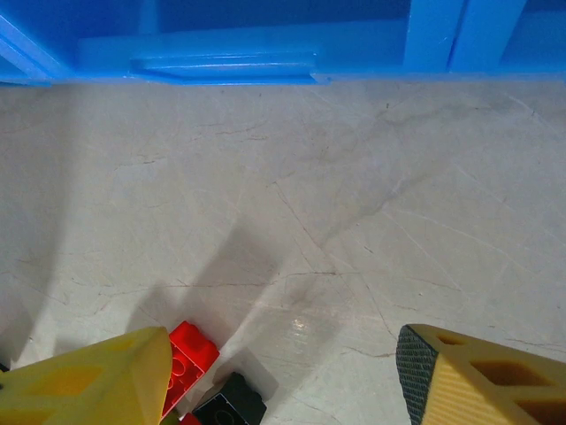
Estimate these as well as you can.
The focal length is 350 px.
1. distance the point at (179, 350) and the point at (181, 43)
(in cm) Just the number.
16.8
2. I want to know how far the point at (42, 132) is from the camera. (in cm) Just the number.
23.0
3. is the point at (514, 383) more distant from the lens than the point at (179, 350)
nope
